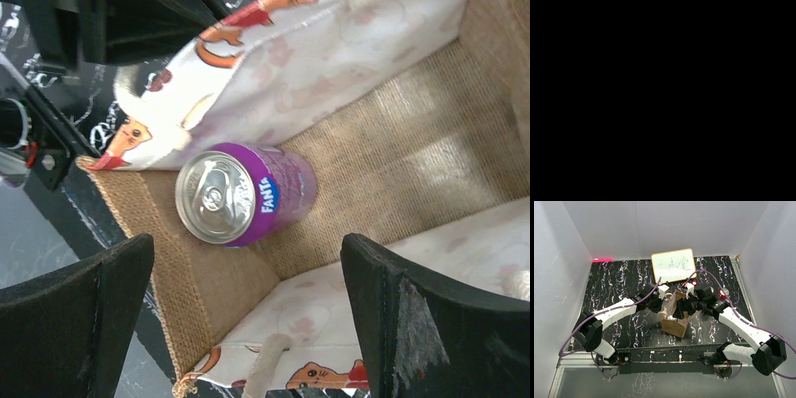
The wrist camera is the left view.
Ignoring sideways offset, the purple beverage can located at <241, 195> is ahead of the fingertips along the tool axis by 3.7 centimetres.
